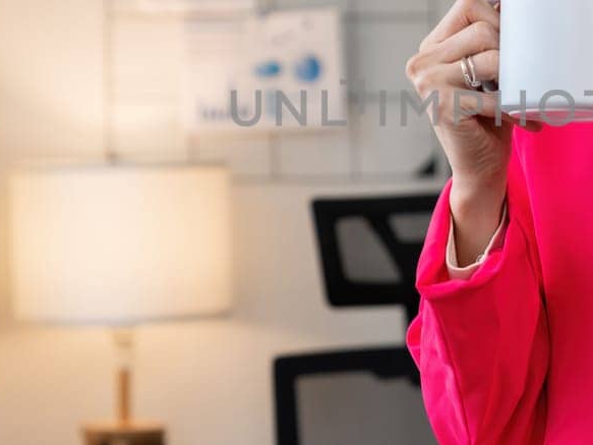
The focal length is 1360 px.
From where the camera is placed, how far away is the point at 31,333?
9.70ft

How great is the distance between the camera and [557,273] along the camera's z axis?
0.98m

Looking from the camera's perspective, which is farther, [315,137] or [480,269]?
[315,137]

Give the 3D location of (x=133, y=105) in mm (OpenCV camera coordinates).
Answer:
(-345, -252, 2962)

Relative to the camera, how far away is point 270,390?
299cm

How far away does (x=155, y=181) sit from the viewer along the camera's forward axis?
2.63 meters

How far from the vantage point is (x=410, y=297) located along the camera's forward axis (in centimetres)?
212

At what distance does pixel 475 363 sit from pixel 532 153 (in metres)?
0.17

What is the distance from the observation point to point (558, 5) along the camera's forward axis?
29.7 inches

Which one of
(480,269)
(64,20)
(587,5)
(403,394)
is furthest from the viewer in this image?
(64,20)

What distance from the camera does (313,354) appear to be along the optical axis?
2.11 metres

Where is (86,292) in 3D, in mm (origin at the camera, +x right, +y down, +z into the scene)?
(-386, 128, 2628)

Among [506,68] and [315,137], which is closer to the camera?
[506,68]

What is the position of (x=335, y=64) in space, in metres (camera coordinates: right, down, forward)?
(0.08, -0.34, 2.95)

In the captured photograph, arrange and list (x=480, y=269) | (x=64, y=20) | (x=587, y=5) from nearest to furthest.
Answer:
(x=587, y=5), (x=480, y=269), (x=64, y=20)

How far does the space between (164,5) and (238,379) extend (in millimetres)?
813

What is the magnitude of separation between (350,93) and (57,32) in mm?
637

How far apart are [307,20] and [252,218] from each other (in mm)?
444

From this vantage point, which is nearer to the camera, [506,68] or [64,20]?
[506,68]

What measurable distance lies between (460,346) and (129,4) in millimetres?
2166

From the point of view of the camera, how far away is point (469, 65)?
833 millimetres

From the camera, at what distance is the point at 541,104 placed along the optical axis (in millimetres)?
762

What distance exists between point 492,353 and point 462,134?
6.6 inches
